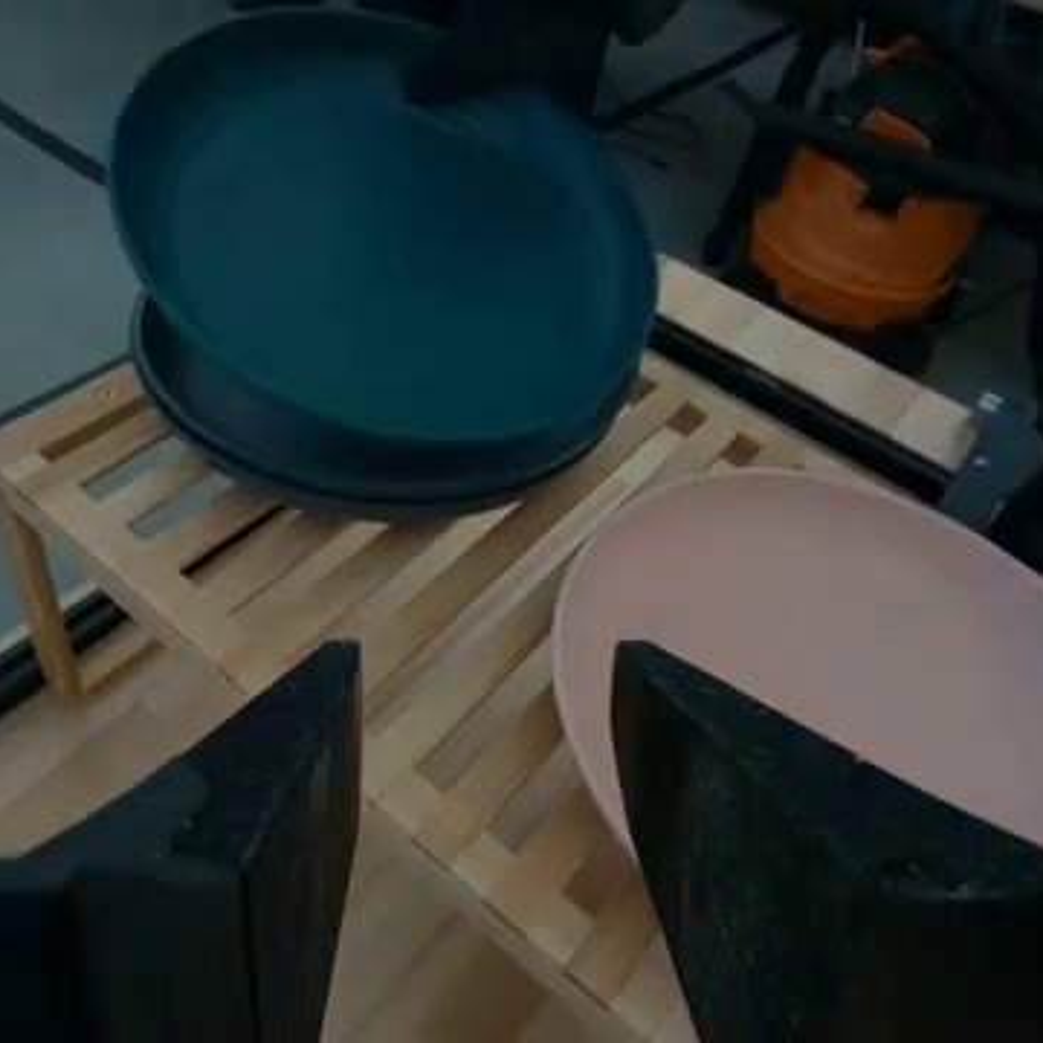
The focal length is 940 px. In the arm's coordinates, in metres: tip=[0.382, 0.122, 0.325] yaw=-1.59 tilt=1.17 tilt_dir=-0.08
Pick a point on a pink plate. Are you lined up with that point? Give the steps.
Pink plate: at (801, 580)
Going straight down, the gripper lands: below the picture
Gap right in the picture ~ 0.147 m
Gap up in the picture ~ 0.164 m
Picture right, in the arm's axes = (cos(yaw), sin(yaw)) = (cos(-1.59), sin(-1.59)) = (-0.019, -1.000)
Picture up, in the arm's axes = (-sin(yaw), cos(yaw)) = (1.000, -0.019)
Move = gap right * picture right + gap up * picture up = 0.147 * (-0.019, -1.000) + 0.164 * (1.000, -0.019) = (0.161, -0.150) m
New position = tip + move = (0.382, 0.122) + (0.161, -0.150) = (0.543, -0.028) m
Distance to move = sqrt(0.161**2 + (-0.150)**2) = 0.220 m
Lined up (within 0.02 m)? 0.220 >= 0.02, so no
